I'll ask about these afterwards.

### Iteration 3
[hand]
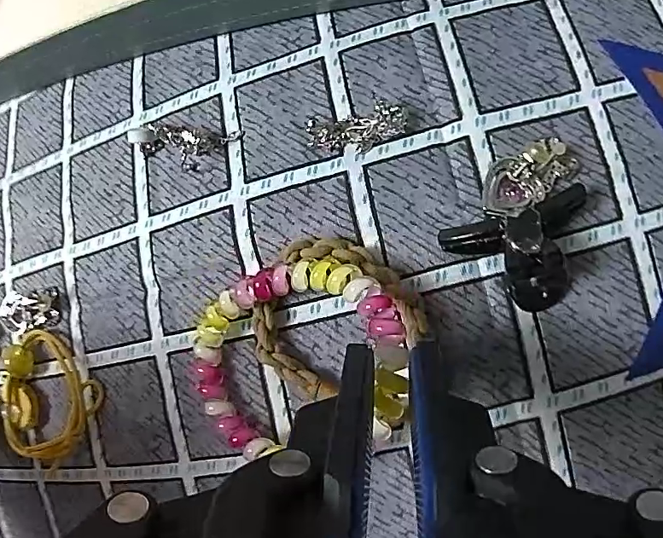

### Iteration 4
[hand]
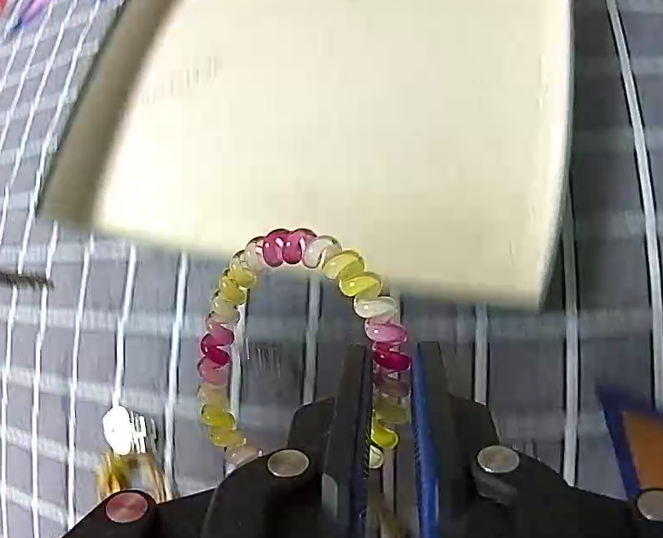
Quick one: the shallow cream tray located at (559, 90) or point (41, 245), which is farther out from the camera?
Point (41, 245)
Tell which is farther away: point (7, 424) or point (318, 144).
Point (7, 424)
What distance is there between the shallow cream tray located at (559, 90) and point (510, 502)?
19.8 cm
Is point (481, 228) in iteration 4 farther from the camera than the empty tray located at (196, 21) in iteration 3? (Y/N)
Y
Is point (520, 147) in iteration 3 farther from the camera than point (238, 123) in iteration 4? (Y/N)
N
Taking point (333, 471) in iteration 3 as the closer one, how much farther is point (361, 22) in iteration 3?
9.0 cm
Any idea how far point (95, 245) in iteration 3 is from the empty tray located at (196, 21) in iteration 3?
9.0 cm
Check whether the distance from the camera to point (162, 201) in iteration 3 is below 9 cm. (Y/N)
N
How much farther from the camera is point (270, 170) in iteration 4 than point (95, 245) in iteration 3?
8.5 cm
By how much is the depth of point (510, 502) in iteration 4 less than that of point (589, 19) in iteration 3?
7.7 cm
